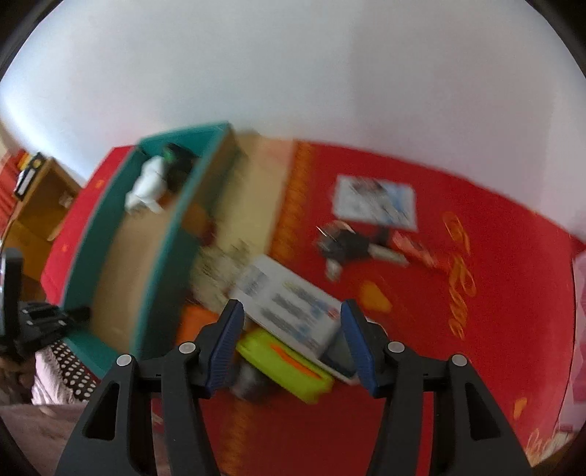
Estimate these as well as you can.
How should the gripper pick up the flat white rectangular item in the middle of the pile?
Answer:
Grip it gently by its opposite edges and lift it slowly so the items around it aren't disturbed.
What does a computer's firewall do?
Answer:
Filters network traffic to block unwanted connections
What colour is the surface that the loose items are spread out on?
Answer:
The surface is red.
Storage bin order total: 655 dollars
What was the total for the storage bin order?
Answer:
655 dollars
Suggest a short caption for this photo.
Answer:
Gripper above scattered items and a bin
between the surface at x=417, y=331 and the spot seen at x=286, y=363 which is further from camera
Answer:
The surface at x=417, y=331 is deeper.
